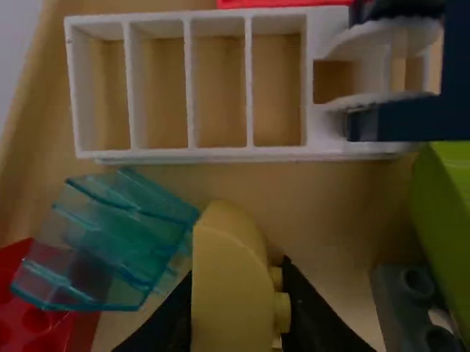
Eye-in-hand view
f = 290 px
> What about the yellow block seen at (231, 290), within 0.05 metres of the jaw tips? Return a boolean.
true
